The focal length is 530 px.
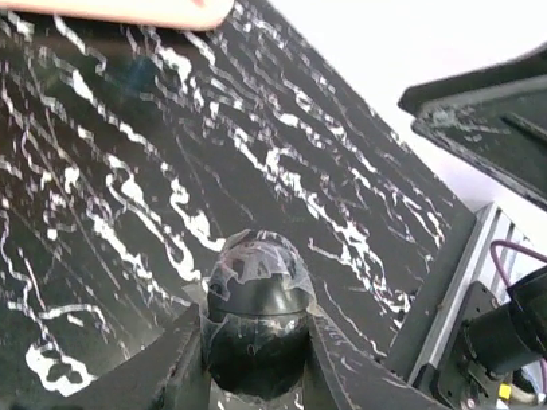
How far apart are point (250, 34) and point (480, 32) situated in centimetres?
29.8

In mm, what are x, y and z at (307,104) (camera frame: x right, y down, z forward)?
(41, -122, 653)

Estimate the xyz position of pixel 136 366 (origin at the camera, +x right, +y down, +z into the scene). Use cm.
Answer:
(-2.5, 2.9, 9.2)

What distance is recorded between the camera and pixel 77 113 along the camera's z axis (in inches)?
16.99

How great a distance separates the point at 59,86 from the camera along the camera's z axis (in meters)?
0.439

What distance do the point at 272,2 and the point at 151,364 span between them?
28.97 inches

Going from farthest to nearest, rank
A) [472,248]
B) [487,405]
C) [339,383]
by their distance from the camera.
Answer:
[472,248] → [487,405] → [339,383]

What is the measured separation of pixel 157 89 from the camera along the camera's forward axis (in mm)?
508

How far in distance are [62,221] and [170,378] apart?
0.309m

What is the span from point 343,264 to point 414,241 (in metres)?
0.138

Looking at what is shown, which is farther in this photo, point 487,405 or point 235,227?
point 487,405

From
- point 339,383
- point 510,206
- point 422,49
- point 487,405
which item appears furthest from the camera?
point 510,206

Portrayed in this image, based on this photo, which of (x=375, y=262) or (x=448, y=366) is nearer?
(x=448, y=366)

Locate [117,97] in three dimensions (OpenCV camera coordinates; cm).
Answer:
(-13.9, -9.5, 47.0)

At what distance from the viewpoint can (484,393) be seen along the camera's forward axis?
0.505 meters

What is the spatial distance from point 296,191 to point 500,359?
0.263m

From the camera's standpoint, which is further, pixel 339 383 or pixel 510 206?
pixel 510 206

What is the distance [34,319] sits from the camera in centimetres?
31.4

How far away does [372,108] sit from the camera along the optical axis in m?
0.751

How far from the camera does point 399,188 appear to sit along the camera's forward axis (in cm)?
66.4

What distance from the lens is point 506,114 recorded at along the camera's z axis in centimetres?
22.4

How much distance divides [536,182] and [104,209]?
29.2 centimetres

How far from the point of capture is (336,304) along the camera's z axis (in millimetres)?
478
